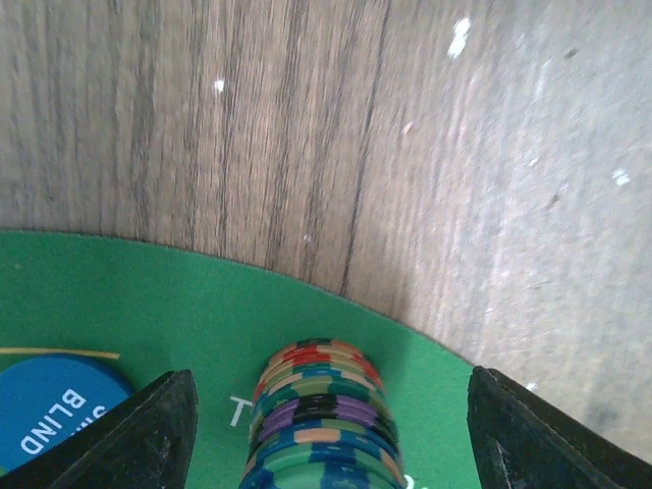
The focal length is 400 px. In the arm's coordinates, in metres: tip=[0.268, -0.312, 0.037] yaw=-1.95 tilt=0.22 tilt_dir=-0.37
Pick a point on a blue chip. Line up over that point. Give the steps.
Blue chip: pixel (53, 394)
Spot straight below the gripper: (332, 393)
Offset right in the image ≈ -0.084 m
Offset up in the image ≈ -0.013 m
Image right, in the arm's axes = (cos(yaw), sin(yaw)) = (cos(-1.95), sin(-1.95)) = (-0.370, -0.929)
Image up, in the arm's axes = (-sin(yaw), cos(yaw)) = (0.929, -0.370)
Move = offset right × image right + offset up × image up = -0.084 × (-0.370, -0.929) + (-0.013) × (0.929, -0.370) = (0.019, 0.083) m
Target = tip + move = (0.268, -0.312) + (0.019, 0.083) = (0.287, -0.229) m
Length of the move = √(0.019² + 0.083²) = 0.085 m
Lined up before moving (within 0.02 m)? 0.085 ≥ 0.02, so no
